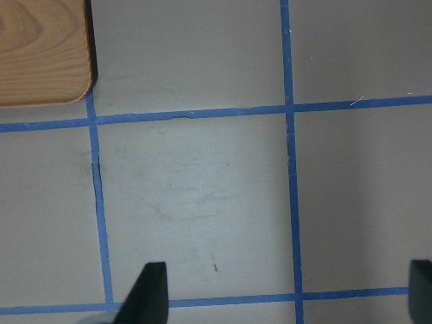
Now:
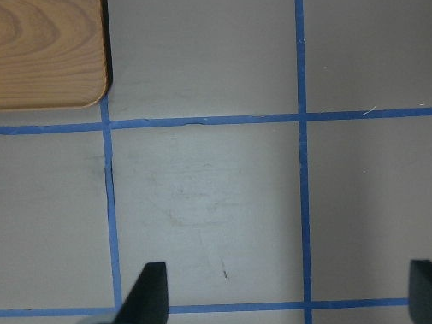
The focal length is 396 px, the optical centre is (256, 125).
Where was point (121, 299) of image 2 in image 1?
[113, 296]
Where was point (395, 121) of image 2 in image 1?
[383, 111]
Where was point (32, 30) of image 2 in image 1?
[15, 26]
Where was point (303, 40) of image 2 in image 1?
[288, 31]
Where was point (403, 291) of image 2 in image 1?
[394, 280]
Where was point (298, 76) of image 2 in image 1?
[284, 67]
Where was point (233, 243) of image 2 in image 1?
[222, 236]
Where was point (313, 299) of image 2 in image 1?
[304, 291]
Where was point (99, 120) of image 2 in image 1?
[85, 116]
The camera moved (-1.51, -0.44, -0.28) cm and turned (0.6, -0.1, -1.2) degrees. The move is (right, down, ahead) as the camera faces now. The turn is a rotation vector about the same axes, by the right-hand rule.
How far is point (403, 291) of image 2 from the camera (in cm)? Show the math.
Match in image 1: (394, 280)
Lens distortion: small
Corrected for the turn = (394, 280) rotated by (-0.6, 0.1, 1.2) degrees = (392, 288)
Disparity in x = 392 - 403 = -11 px
Pixels from centre = 392 - 256 = 136 px
Depth = (focal length · move right - pixels from centre · move ahead) / disparity = (396 · (-1.51) - 136 · (-0.28)) / (-11) = (-597.96 - (-38.08)) / (-11) = -559.88 / (-11) = 50.9 cm
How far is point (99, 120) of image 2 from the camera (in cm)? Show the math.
Match in image 1: (85, 116)
Lens distortion: small
Corrected for the turn = (85, 116) rotated by (-0.6, 0.1, 1.2) degrees = (86, 117)
Disparity in x = 86 - 99 = -13 px
Pixels from centre = 86 - 256 = -170 px
Depth = (focal length · move right - pixels from centre · move ahead) / disparity = (396 · (-1.51) - (-170) · (-0.28)) / (-13) = (-597.96 - 47.6) / (-13) = -645.56 / (-13) = 49.7 cm
